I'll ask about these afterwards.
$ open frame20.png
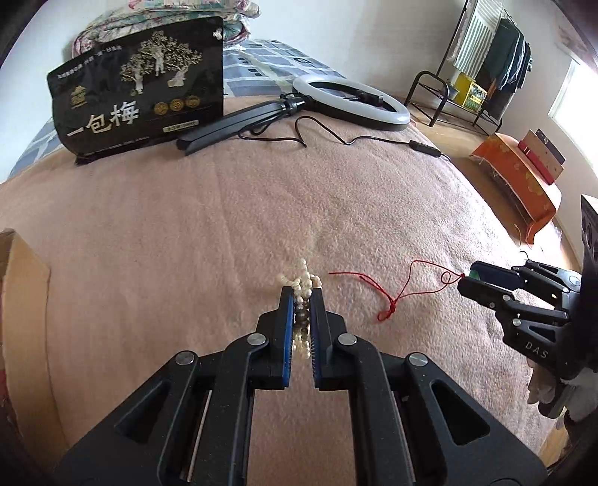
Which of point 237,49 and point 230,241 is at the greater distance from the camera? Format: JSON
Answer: {"estimate": "point 237,49"}
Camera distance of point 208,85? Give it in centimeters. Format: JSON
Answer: {"estimate_cm": 20.8}
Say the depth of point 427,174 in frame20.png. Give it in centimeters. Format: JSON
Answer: {"estimate_cm": 30.5}
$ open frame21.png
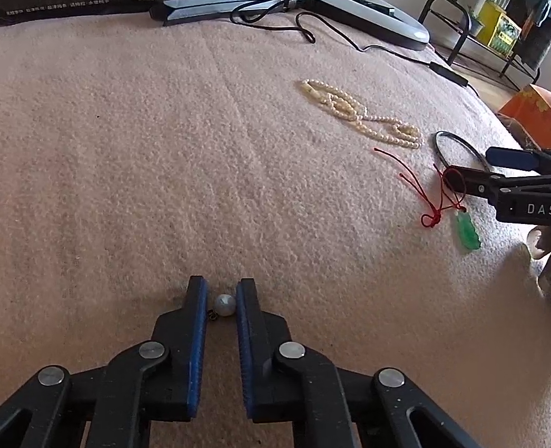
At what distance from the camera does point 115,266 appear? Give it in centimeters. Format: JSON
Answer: {"estimate_cm": 11.3}
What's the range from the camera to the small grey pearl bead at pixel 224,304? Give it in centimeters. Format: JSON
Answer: {"estimate_cm": 11.6}
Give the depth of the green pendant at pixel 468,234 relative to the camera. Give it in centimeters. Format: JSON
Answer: {"estimate_cm": 18.9}
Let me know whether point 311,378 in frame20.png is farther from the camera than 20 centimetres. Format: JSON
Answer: {"estimate": false}
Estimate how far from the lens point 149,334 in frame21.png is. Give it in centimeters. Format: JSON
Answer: {"estimate_cm": 10.3}
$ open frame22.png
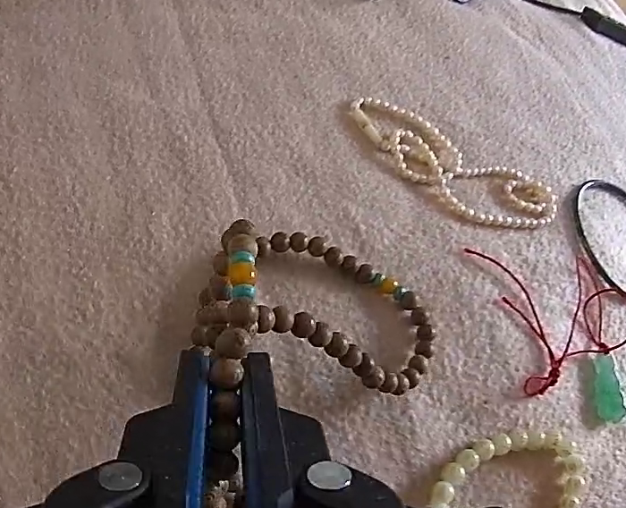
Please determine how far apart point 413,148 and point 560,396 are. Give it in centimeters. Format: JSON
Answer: {"estimate_cm": 11.9}
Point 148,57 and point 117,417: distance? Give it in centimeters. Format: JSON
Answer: {"estimate_cm": 14.5}
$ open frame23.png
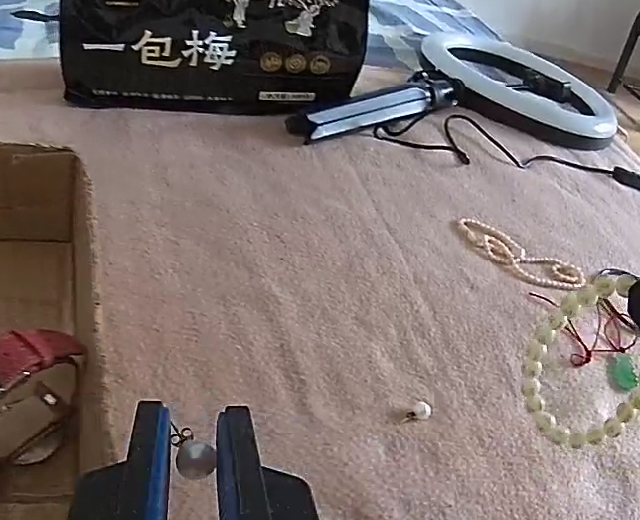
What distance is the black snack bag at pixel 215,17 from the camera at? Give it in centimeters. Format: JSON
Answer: {"estimate_cm": 42.4}
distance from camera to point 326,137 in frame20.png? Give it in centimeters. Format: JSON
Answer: {"estimate_cm": 30.1}
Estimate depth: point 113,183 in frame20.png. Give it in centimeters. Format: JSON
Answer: {"estimate_cm": 19.0}
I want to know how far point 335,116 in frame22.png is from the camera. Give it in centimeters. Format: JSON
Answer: {"estimate_cm": 22.6}
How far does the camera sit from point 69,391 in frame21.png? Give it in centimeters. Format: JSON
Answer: {"estimate_cm": 5.7}
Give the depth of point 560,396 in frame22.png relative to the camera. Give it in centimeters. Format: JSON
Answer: {"estimate_cm": 19.4}
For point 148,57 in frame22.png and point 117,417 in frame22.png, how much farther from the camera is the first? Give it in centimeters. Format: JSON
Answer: {"estimate_cm": 6.7}
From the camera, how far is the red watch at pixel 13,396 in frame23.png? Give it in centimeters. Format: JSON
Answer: {"estimate_cm": 19.4}
